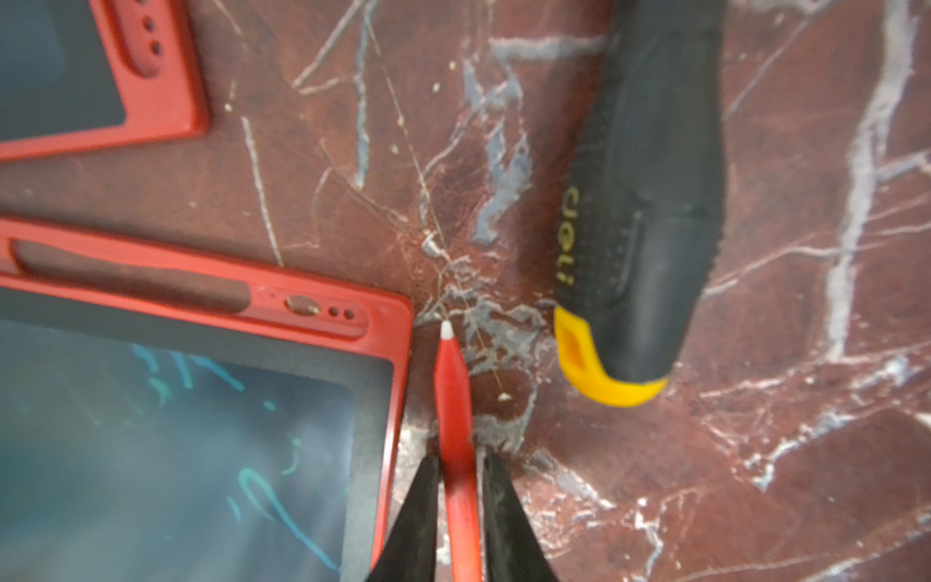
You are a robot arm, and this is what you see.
Would the gripper have to move left or right to meet the tablet @ x=199, y=441?
Answer: left
How should I move — left/right, up/down — so the gripper aims at the red stylus? (Unit: inches)
Answer: 0.1 in left; 1.2 in up
How much do I need to move up or down, in my own frame, to center the gripper on the tablet @ x=199, y=441? (Unit: inches)
Answer: 0.4 in up
